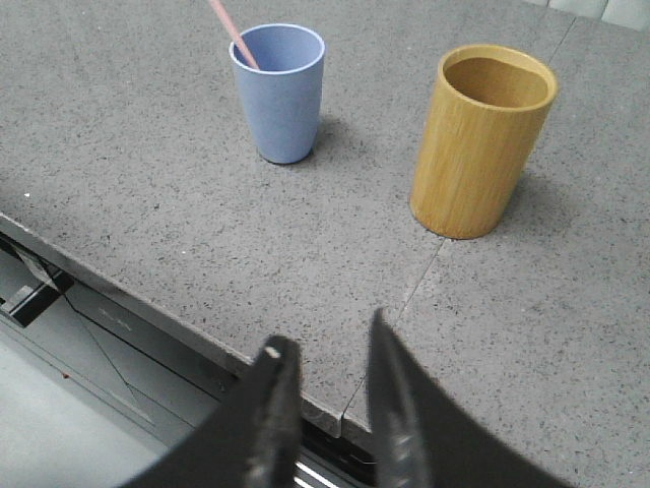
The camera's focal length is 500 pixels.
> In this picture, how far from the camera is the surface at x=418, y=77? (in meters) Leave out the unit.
0.579
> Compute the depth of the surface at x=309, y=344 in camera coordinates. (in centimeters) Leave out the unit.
35.6
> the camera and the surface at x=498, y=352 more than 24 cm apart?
yes
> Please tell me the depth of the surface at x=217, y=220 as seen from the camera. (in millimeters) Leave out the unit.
433
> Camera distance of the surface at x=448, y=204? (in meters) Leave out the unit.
0.395
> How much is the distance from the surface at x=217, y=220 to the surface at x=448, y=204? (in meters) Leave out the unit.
0.194
